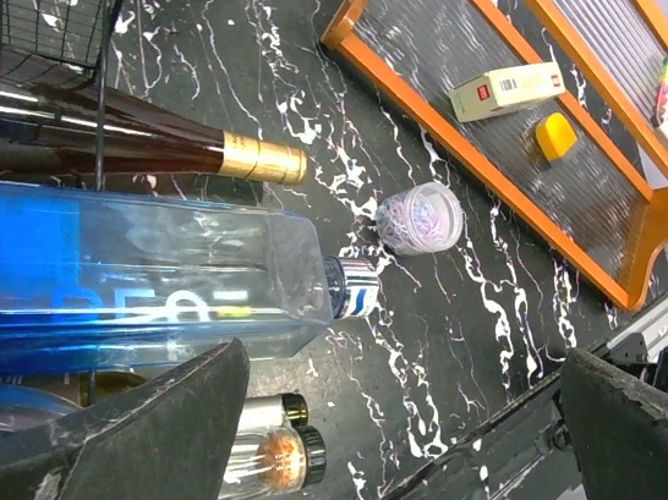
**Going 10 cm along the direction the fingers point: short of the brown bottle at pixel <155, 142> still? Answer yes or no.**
Yes.

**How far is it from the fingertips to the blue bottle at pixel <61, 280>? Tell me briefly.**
12.9 cm in a straight line.

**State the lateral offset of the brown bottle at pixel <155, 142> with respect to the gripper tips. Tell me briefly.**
15.1 cm to the left, more or less.

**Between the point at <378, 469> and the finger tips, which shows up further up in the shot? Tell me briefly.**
In the shot, the finger tips appear further up.

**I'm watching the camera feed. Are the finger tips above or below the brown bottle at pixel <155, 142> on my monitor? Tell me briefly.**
The finger tips appear below the brown bottle at pixel <155, 142> in the 2D image.

